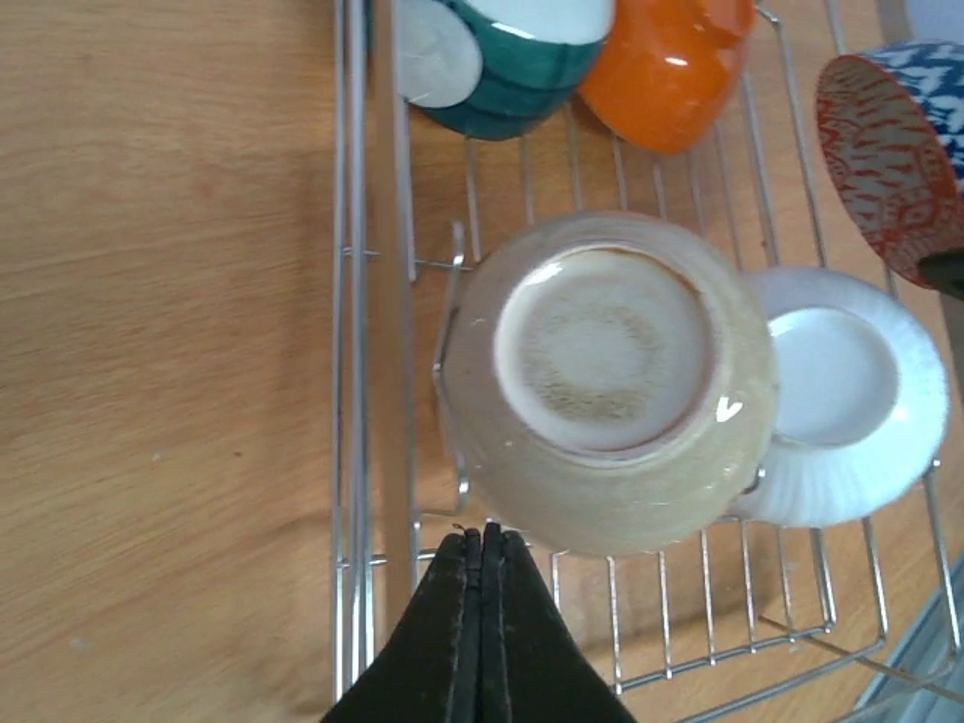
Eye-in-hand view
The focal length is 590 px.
To grasp the beige bowl at column 610, row 369, the gripper must open about 8.8 cm.
Looking through the camera, the beige bowl at column 610, row 369 is about 14.7 cm away.
The estimated depth of the white bowl at column 865, row 402 from the camera is 20.8 cm.
